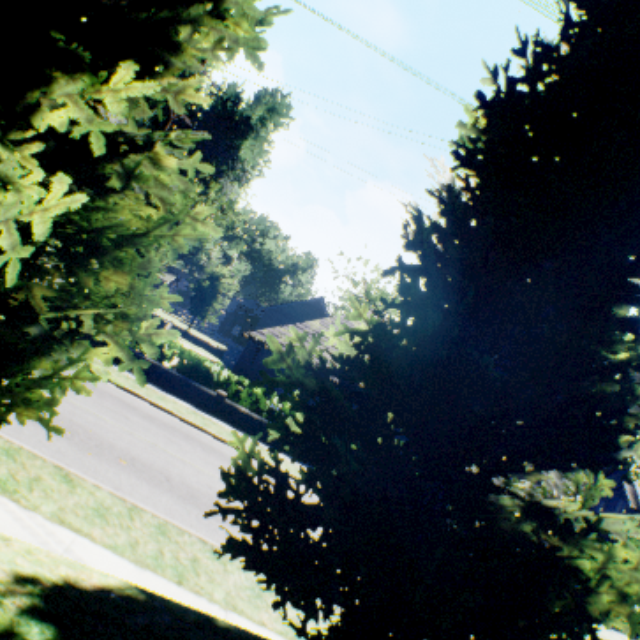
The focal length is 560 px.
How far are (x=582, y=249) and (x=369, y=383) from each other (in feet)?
6.47

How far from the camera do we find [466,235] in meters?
5.00

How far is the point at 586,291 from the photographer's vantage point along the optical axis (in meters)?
4.41

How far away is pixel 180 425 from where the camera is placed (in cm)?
1761

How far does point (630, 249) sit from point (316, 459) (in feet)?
10.6

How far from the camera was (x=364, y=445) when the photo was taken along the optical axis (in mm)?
5413

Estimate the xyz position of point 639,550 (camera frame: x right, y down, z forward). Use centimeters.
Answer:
(214, 155, 385)

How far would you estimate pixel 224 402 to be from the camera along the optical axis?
22.0m

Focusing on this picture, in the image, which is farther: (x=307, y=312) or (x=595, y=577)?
(x=307, y=312)

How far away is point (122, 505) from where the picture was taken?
9.27 meters

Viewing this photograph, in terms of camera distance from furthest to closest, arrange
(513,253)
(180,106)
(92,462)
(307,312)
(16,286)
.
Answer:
1. (307,312)
2. (92,462)
3. (180,106)
4. (513,253)
5. (16,286)

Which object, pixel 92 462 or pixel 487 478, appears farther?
pixel 92 462

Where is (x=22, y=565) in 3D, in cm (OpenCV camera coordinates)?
(-247, 202, 472)

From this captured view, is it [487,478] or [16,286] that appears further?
[487,478]

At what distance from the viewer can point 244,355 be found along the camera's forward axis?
989 inches

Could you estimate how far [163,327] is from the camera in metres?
45.5

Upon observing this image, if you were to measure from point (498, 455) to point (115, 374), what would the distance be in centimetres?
1684

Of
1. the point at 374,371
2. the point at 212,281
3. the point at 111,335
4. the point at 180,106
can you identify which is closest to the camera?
the point at 374,371

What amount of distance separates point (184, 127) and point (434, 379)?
7466cm

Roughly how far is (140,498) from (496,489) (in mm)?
7653

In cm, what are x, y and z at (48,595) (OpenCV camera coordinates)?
(-212, 214, 445)

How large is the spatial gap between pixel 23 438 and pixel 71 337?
19.7 feet

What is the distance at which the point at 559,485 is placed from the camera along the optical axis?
5698 mm
